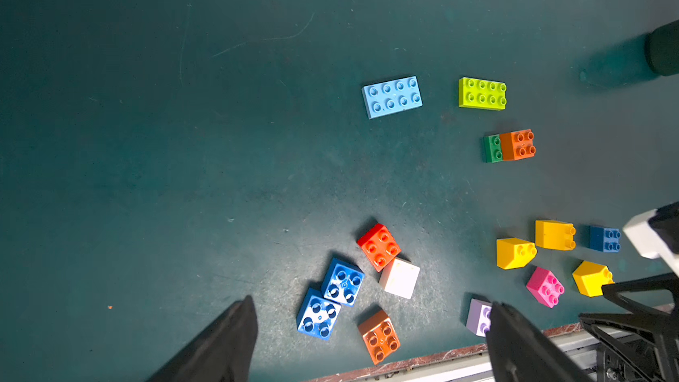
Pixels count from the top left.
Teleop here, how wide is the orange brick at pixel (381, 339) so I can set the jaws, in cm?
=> around 3 centimeters
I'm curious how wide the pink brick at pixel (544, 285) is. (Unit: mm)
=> around 41 millimeters
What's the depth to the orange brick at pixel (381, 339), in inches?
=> around 11 inches
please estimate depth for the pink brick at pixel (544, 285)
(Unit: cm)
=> around 34 centimeters
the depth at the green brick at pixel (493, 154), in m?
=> around 0.33 meters
